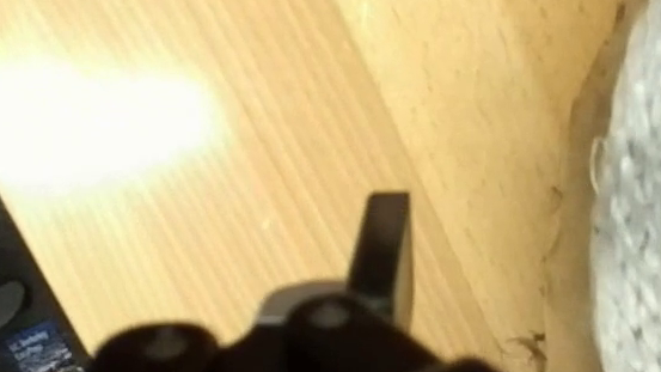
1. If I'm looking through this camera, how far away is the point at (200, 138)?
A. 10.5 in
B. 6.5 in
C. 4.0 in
A
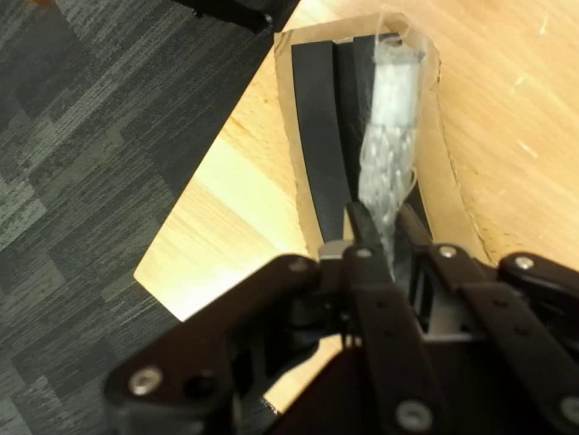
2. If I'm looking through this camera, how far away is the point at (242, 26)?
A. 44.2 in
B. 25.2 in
A
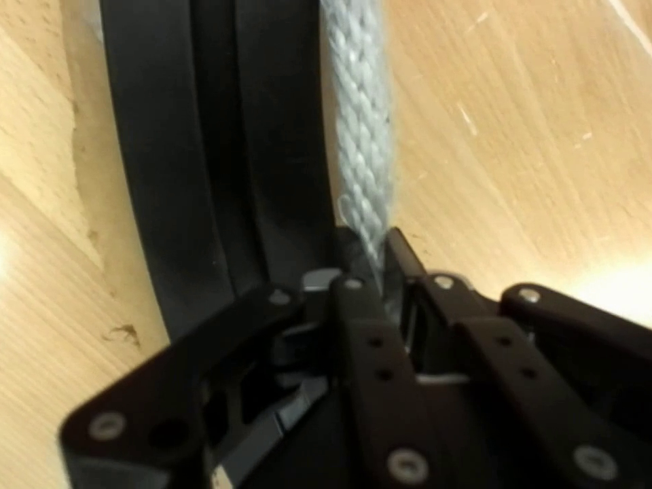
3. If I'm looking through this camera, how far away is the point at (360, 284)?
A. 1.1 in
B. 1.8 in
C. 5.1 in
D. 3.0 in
C
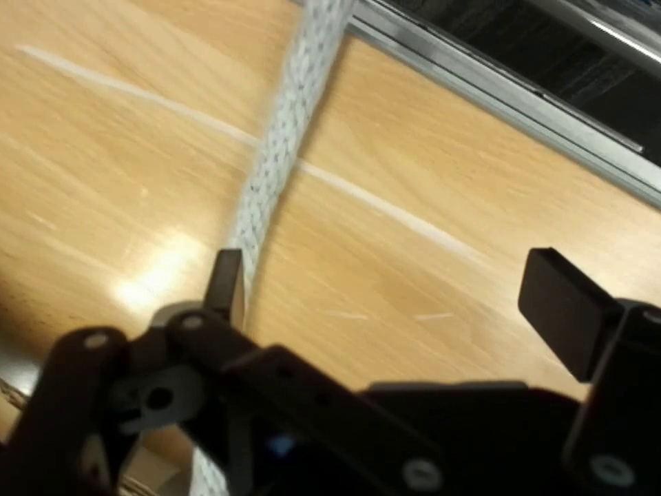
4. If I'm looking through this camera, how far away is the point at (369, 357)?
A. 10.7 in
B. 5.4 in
A
